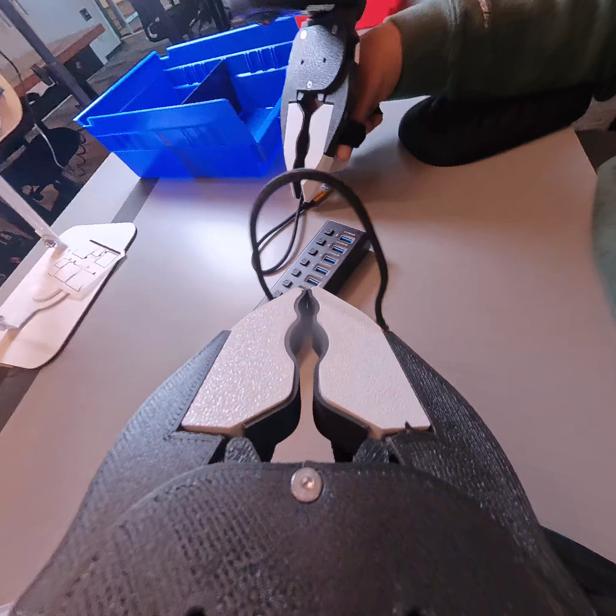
From the viewpoint of this photo, the blue bin at (186, 123) is 31.8 centimetres away.
The distance separating point (315, 387) and the blue bin at (186, 123) is roughly 38.0 centimetres.
Of point (614, 101) and point (587, 12), the lower depth value goes to point (587, 12).
From where the picture was taken, point (374, 197) is about 29.7 centimetres away.
